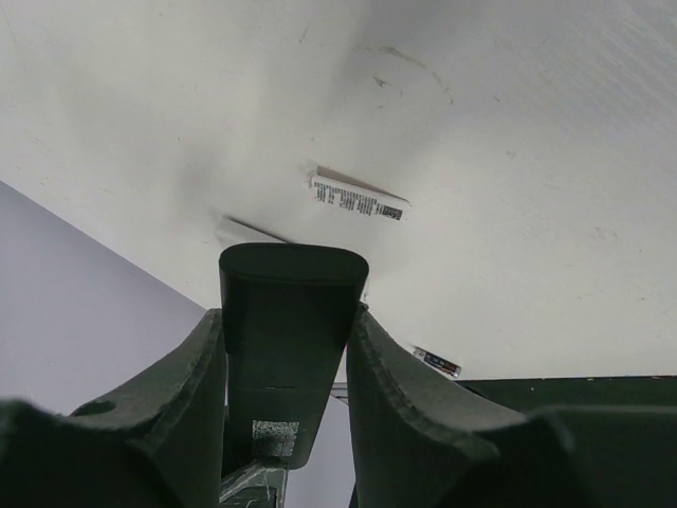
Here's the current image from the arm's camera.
### Which sits in front relative to the camera, the spot at (453,64) or the spot at (433,171)?
The spot at (453,64).

### Which sits in front relative to the camera, the spot at (51,476) or the spot at (370,475)?
The spot at (51,476).

### Which sits in front relative to the camera, the spot at (189,259) or the spot at (588,68)?
The spot at (588,68).

### How much distance separates the camera from the spot at (660,77)?
~14.4 cm.

### In three-dimensional space, how far apart are the spot at (433,171) and the spot at (189,259)?
~37.9 cm.

### I'm wondering how far the spot at (453,64) is from the spot at (51,476).
~17.1 cm.

